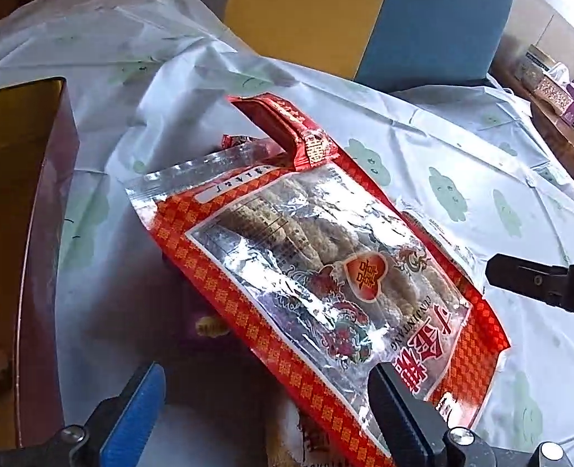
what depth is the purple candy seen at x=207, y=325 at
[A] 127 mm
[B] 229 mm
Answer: [A] 127 mm
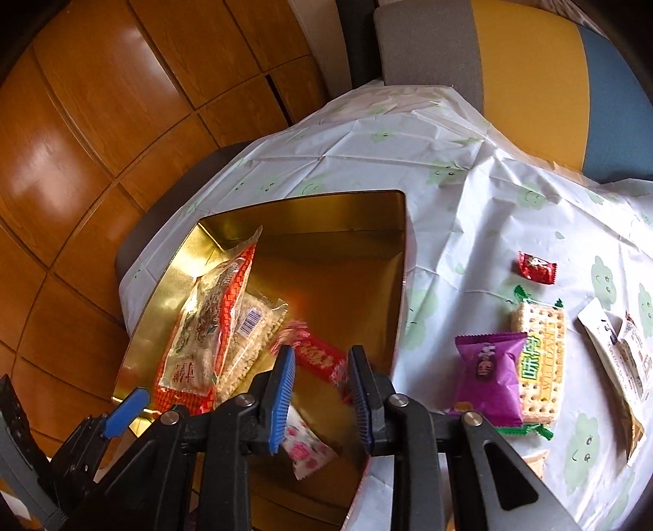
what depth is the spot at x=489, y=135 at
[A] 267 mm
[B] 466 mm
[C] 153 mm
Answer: [B] 466 mm
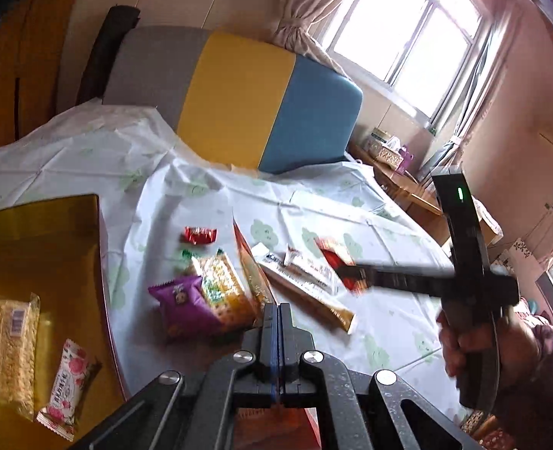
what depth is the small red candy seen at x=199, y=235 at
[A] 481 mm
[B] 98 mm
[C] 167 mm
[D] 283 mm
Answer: [D] 283 mm
